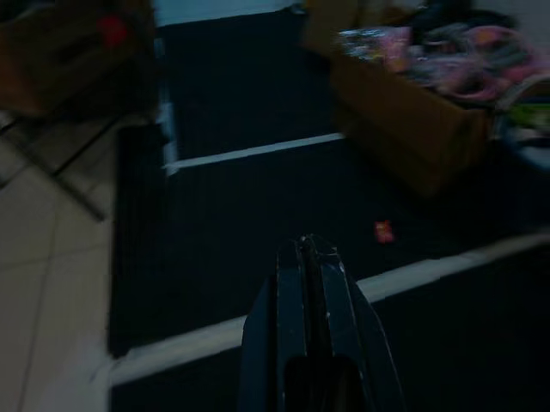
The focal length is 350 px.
### please estimate depth for the surface at (510,237)
Answer in a sentence.
It's 0.976m away.

### Less than 2.4m from the camera: is that where the surface at (380,231) is? Yes or no?
yes

### What's the depth to the surface at (21,70)? Answer in a sentence.
I'd say 0.773m.

